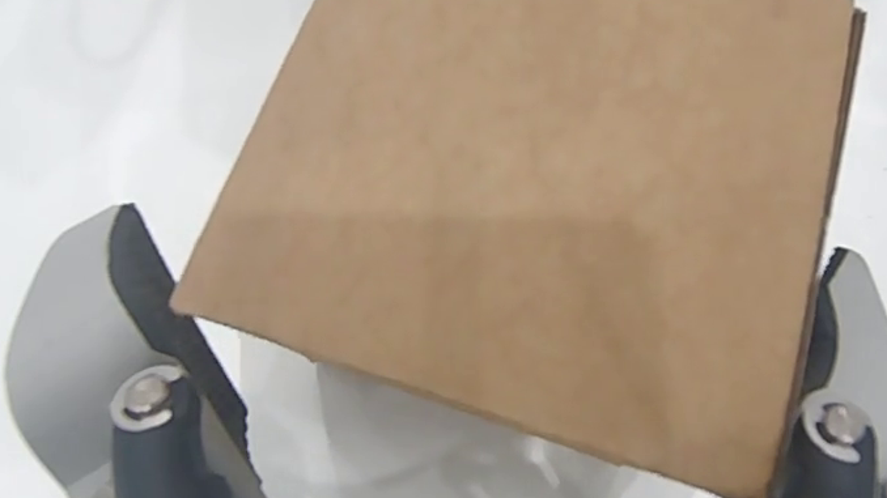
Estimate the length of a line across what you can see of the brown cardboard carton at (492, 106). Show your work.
Real size ≈ 8.1 cm
Edge pixels: (296, 43), (825, 214)
Apparent size = √((825 - 296)² + (214 - 43)²) = 556 px
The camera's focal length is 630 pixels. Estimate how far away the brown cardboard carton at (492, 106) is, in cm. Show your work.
Distance = focal length × real size / apparent size = 630 × 8.1 / 556 = 9.2 cm
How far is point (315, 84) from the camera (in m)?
0.090
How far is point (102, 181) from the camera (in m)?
0.166
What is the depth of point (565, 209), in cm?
8.7
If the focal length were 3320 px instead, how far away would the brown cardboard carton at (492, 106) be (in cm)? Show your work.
Distance = focal length × real size / apparent size = 3320 × 8.1 / 556 = 48.4 cm
